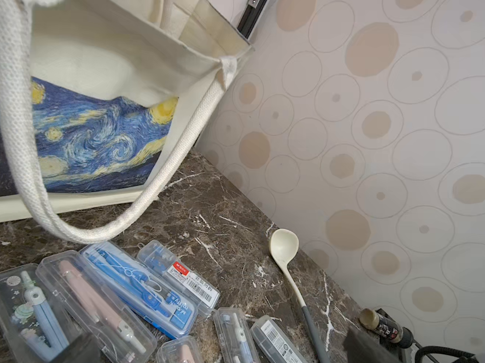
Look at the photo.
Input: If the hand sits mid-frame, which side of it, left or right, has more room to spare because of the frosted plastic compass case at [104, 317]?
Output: Right
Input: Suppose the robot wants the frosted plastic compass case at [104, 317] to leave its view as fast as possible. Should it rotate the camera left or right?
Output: Right
